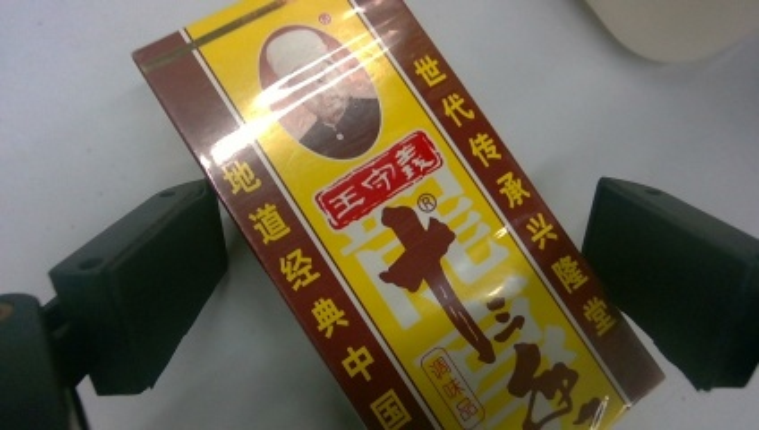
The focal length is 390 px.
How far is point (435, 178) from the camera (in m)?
0.084
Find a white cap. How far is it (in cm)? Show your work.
Pixel: (296, 49)
Endpoints: (268, 62), (319, 36)
Apparent size = sqrt((319 - 268)^2 + (62 - 36)^2) = 57 px
True size: about 1.3 cm
Distance from the camera = focal length * true size / apparent size = 390 * 1.3 / 57 = 8.9 cm
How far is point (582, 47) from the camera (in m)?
0.124
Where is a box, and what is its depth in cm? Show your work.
Pixel: (428, 269)
Endpoints: (286, 298), (505, 148)
Apparent size = sqrt((505 - 286)^2 + (298 - 148)^2) = 265 px
True size: about 5.7 cm
Distance from the camera = focal length * true size / apparent size = 390 * 5.7 / 265 = 8.4 cm
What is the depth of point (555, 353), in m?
0.081
